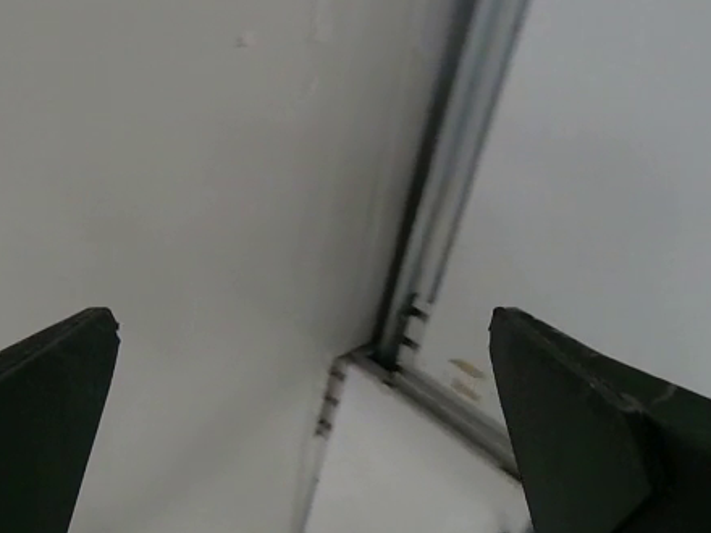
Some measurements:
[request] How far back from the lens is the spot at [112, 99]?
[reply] 298 millimetres
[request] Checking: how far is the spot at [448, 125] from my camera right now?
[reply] 512 millimetres
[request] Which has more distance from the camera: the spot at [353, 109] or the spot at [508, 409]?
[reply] the spot at [353, 109]
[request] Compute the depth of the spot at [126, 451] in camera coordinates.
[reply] 413 millimetres
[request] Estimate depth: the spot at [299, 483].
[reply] 636 millimetres
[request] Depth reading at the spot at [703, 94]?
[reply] 354 millimetres
